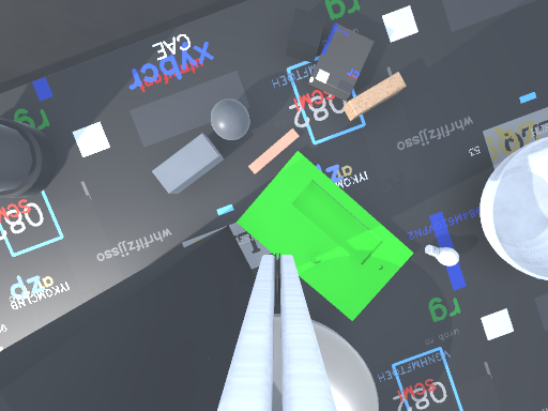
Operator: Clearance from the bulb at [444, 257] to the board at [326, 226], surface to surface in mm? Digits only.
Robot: 14
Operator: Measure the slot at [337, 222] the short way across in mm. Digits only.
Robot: 38
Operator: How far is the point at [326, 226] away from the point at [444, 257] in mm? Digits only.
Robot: 141
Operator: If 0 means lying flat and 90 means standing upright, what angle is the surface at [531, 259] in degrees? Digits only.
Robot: 45
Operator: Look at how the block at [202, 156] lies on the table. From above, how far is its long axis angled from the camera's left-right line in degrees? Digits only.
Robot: 37
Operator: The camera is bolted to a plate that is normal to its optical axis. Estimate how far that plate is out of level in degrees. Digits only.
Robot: 3
